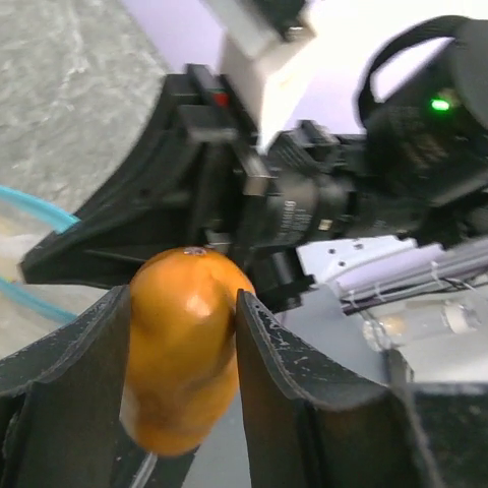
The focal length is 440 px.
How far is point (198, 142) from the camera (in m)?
0.160
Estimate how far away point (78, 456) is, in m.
0.080
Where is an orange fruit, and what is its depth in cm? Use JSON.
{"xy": [180, 390], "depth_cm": 13.9}
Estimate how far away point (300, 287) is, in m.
0.511
